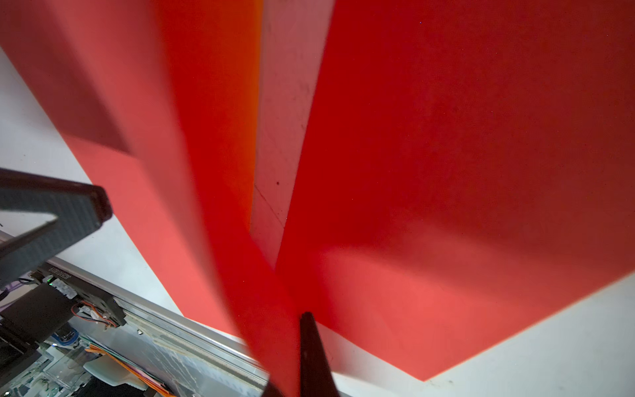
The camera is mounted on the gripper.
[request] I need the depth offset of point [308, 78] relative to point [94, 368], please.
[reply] -48.0 centimetres
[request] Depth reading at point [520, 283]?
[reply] 8.2 centimetres
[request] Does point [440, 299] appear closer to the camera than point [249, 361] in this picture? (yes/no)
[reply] yes
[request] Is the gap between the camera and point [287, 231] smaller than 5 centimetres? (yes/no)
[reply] no
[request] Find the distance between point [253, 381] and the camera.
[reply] 26.5 centimetres
